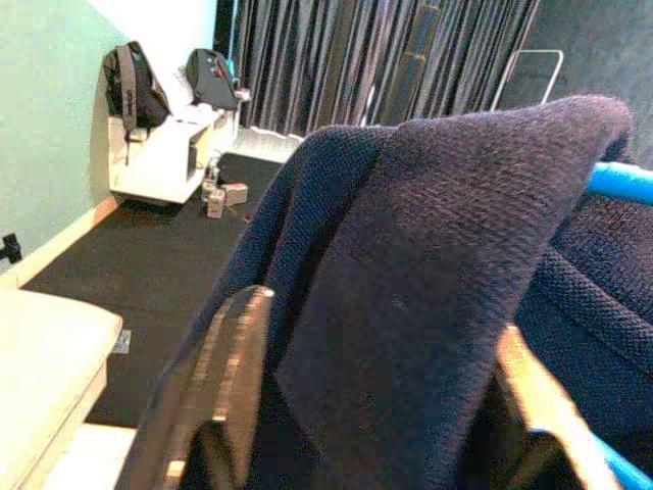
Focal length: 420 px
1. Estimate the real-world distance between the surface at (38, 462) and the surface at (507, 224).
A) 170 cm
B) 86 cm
B) 86 cm
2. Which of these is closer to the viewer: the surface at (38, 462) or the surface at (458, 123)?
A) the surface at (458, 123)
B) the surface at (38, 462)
A) the surface at (458, 123)
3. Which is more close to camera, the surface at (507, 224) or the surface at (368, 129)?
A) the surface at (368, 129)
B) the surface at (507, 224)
B) the surface at (507, 224)
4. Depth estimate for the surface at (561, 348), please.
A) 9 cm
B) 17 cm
A) 9 cm
